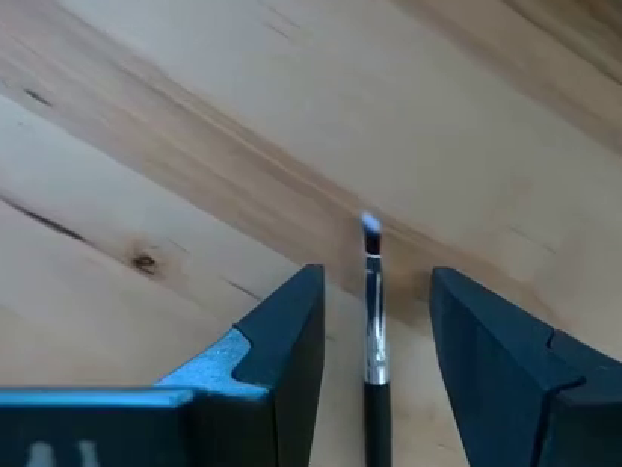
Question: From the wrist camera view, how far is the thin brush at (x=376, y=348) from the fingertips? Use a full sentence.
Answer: Right now, the thin brush at (x=376, y=348) is 1.3 cm from the gripper tips.

